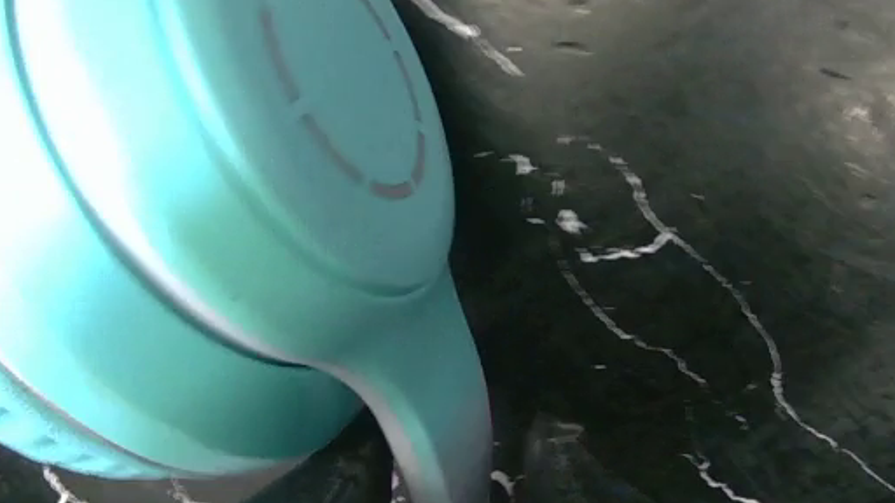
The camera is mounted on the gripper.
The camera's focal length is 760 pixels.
Input: my fingertips and the teal padded over-ear headphones at (91,137), less than 1.4 inches apart? True or false?
Output: false
